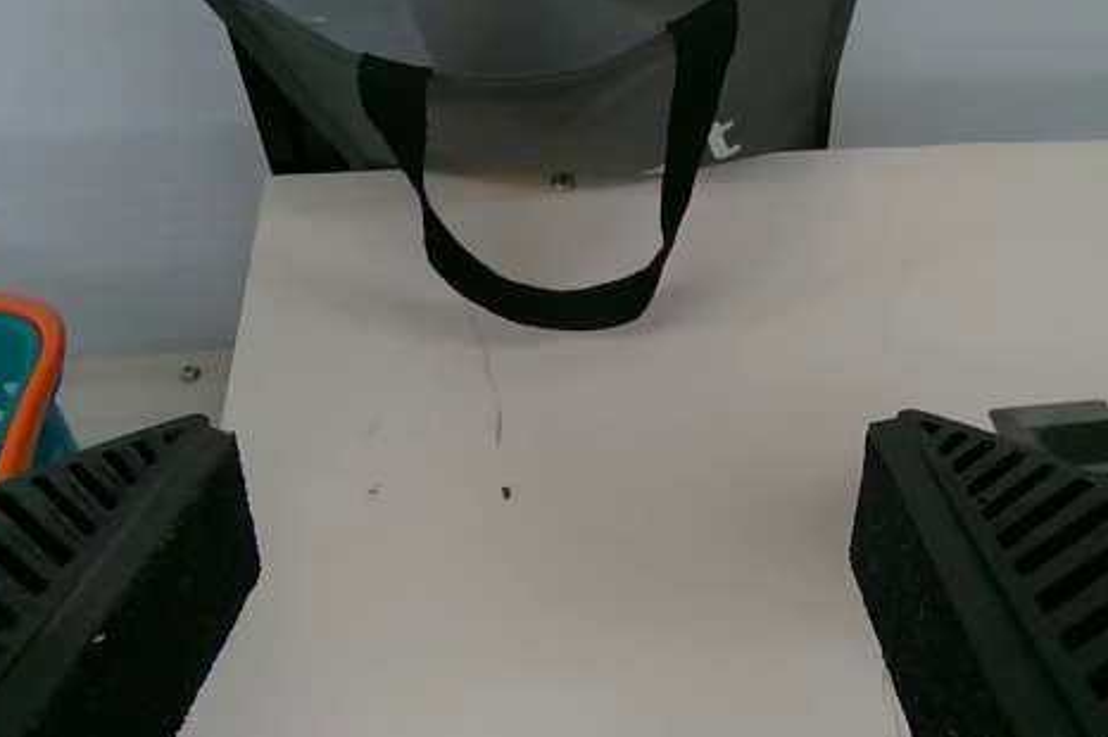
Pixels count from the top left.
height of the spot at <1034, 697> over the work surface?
28.1 centimetres.

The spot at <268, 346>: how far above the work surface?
0.0 centimetres.

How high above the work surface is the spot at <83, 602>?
27.4 centimetres.

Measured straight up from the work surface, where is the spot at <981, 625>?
27.6 centimetres.

